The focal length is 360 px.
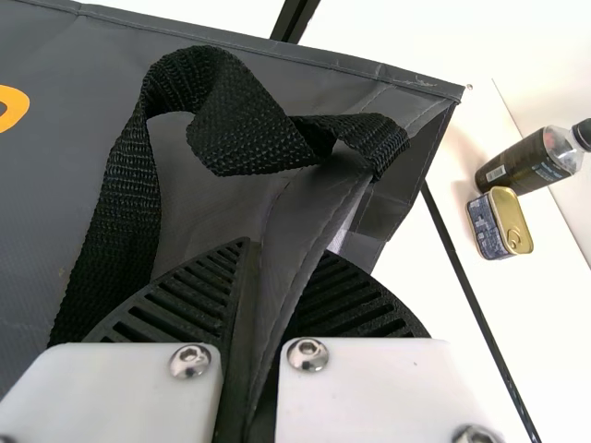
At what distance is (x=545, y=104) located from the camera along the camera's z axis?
627 mm

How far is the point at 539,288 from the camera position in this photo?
542 millimetres

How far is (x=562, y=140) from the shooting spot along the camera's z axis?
466 mm

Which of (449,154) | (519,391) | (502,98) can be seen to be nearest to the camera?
(519,391)

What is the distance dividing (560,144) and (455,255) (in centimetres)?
19.5

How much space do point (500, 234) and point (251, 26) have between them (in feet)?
1.348

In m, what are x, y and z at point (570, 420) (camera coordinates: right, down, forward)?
(0.363, 0.271, 0.473)

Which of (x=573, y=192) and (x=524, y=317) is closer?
(x=524, y=317)

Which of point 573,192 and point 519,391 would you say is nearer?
point 519,391

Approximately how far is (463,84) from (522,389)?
1.657 feet

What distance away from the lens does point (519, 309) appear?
1.672ft

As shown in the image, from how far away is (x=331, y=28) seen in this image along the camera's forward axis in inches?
16.82

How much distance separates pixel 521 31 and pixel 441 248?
387 millimetres

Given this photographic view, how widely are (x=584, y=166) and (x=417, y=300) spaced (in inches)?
15.92

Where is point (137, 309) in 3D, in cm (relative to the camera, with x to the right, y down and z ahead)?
(-4.0, 2.4, 9.2)

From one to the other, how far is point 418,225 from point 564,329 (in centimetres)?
28.6

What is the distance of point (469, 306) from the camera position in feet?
1.558

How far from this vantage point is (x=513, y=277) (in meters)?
0.527

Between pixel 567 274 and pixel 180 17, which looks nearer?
pixel 180 17

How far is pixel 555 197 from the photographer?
2.097ft

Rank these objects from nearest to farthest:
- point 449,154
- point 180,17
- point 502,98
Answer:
1. point 180,17
2. point 449,154
3. point 502,98

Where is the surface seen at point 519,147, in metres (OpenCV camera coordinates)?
(0.319, -0.098, 0.509)

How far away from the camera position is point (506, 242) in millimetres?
481
